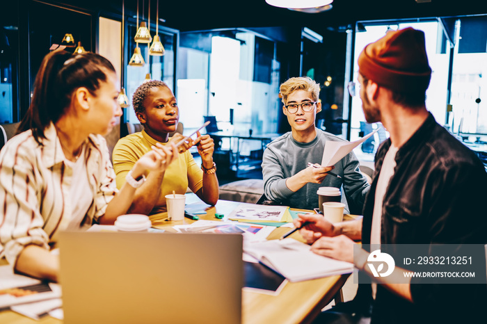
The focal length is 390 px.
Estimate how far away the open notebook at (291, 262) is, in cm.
125.7
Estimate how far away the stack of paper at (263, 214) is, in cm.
192.5
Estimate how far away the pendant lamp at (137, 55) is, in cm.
419.5
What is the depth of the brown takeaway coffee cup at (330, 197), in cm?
186.9
